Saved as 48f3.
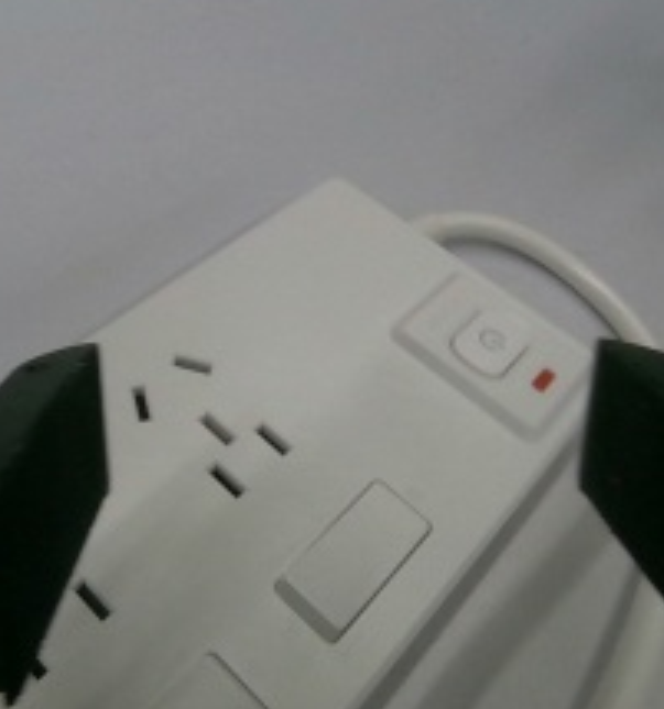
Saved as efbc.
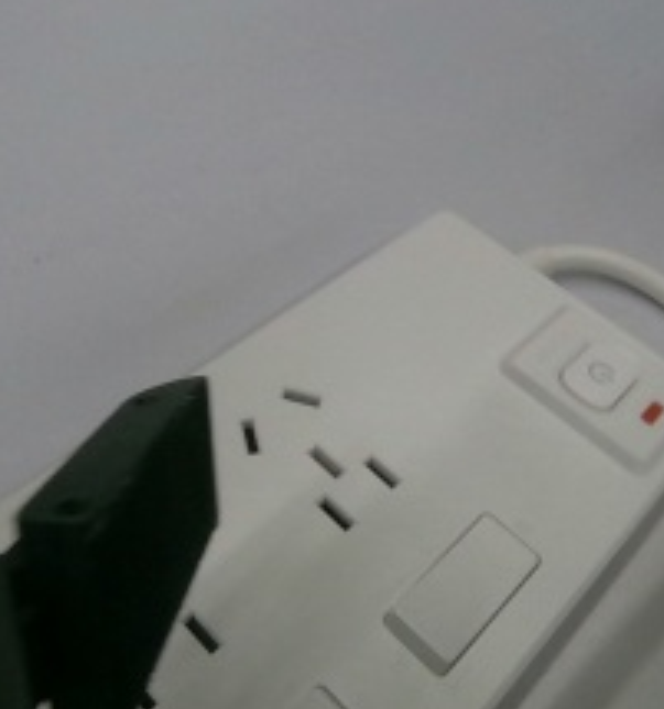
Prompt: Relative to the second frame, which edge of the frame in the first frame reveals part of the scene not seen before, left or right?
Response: right

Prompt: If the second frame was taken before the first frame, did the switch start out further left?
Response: no

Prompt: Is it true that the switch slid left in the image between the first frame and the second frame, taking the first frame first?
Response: no

